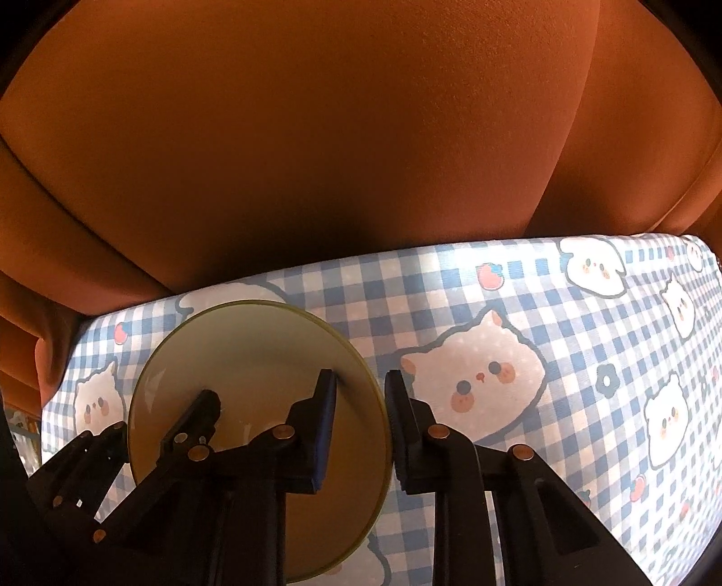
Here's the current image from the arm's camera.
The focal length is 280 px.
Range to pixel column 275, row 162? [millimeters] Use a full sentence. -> From the viewpoint of this photo, pixel column 275, row 162 is 127 millimeters away.
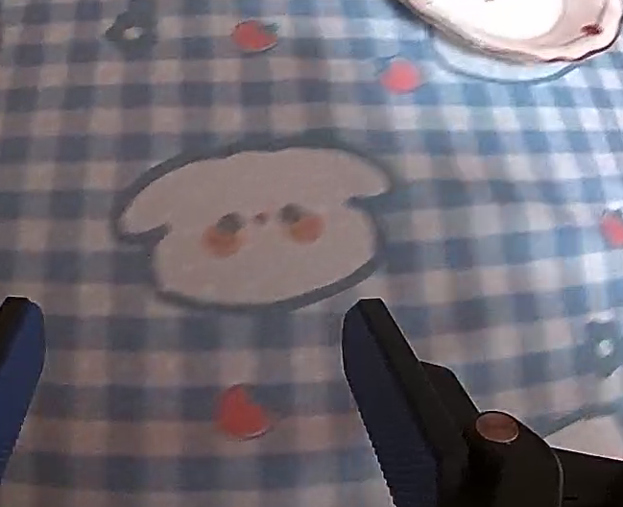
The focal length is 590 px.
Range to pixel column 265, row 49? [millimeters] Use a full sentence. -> From the viewpoint of this photo, pixel column 265, row 49 is 284 millimeters away.
